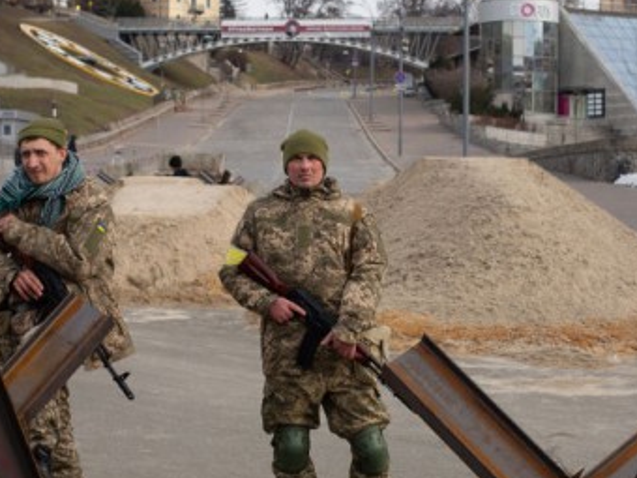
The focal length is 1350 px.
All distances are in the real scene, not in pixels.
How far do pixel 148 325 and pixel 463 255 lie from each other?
121 inches

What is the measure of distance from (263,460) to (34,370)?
287 centimetres

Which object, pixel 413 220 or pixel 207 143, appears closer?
pixel 413 220

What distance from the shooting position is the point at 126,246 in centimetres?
1519

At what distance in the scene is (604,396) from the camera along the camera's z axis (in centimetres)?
914

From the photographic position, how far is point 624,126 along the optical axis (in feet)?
240

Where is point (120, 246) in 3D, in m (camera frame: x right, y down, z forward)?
(-2.21, 0.08, 15.19)

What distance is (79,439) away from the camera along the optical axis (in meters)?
7.59

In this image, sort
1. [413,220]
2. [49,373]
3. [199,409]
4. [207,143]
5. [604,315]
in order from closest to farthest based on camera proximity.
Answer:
[49,373] → [199,409] → [604,315] → [413,220] → [207,143]

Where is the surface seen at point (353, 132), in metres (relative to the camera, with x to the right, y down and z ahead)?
(1.86, -5.73, 72.35)

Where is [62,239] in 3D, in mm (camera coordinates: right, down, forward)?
(-970, 0, 5154)

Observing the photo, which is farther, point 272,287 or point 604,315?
point 604,315

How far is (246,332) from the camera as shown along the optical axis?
40.7 feet

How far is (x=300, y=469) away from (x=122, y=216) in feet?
35.9

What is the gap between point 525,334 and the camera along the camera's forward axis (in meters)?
11.4

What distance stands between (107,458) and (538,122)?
6815 cm

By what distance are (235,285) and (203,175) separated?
57.2 feet

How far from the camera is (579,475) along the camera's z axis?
392 cm

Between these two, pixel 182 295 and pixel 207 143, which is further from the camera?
pixel 207 143

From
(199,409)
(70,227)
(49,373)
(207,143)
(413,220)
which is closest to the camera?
(49,373)

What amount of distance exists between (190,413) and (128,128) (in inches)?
2678

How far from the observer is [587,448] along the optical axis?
24.2 ft

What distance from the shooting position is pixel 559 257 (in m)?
12.5
